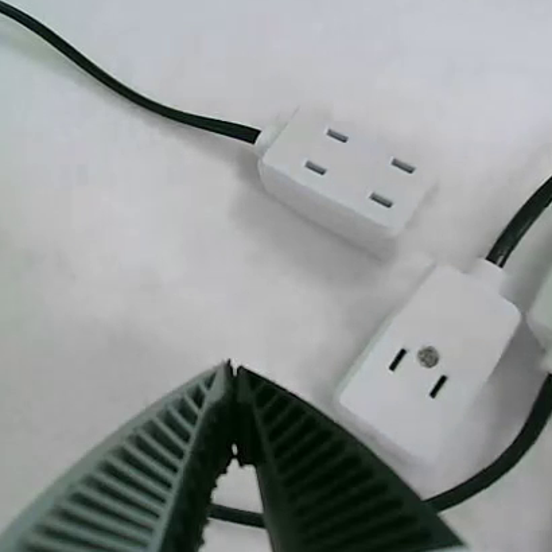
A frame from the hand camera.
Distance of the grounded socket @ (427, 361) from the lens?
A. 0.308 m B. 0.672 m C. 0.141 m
C.
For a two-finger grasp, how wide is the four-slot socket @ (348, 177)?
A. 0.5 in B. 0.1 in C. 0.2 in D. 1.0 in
D.
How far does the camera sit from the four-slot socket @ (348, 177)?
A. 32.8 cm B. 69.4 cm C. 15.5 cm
C.
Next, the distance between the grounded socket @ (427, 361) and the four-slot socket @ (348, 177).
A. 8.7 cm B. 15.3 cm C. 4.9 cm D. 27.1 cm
C.
